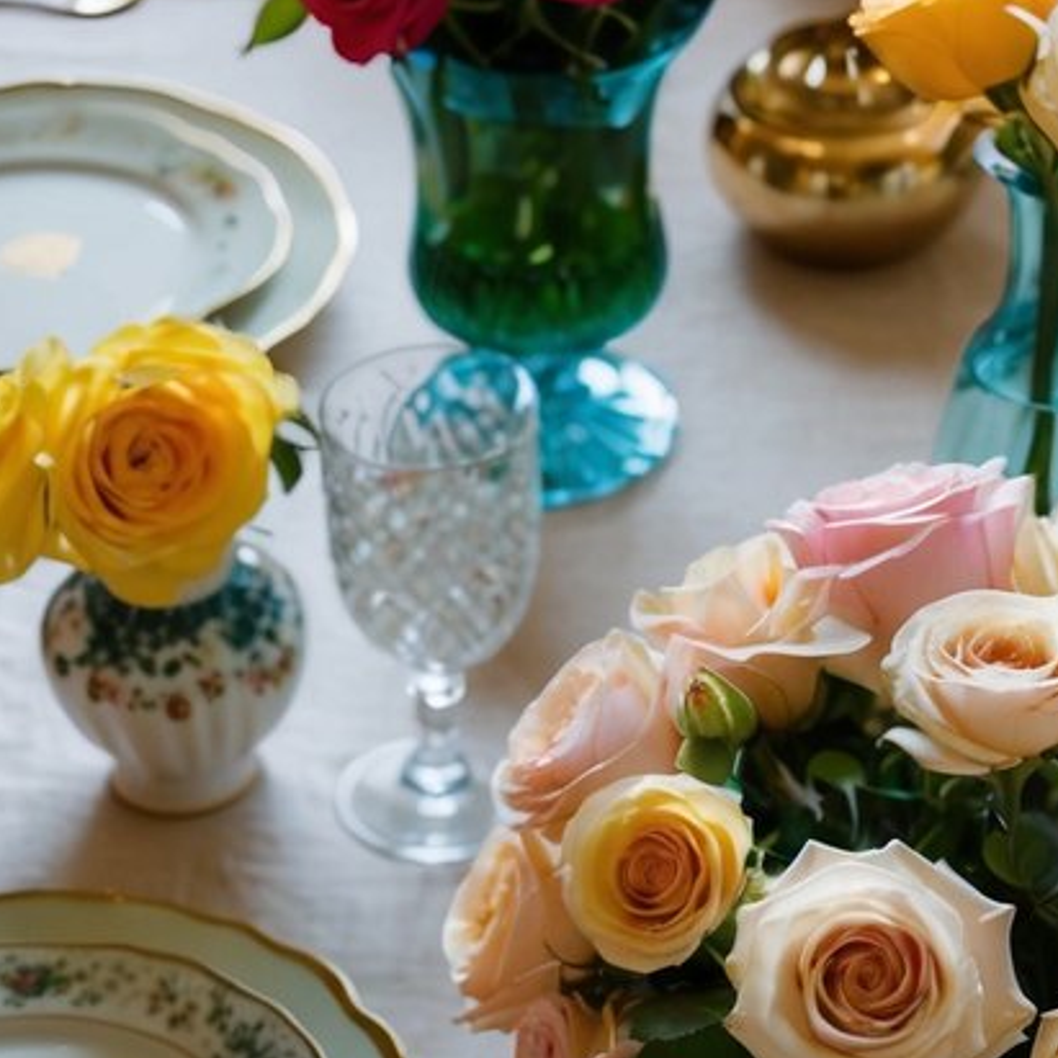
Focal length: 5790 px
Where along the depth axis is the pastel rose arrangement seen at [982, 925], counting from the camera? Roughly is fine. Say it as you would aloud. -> Five feet
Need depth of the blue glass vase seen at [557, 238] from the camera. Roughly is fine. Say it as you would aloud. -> Seven feet
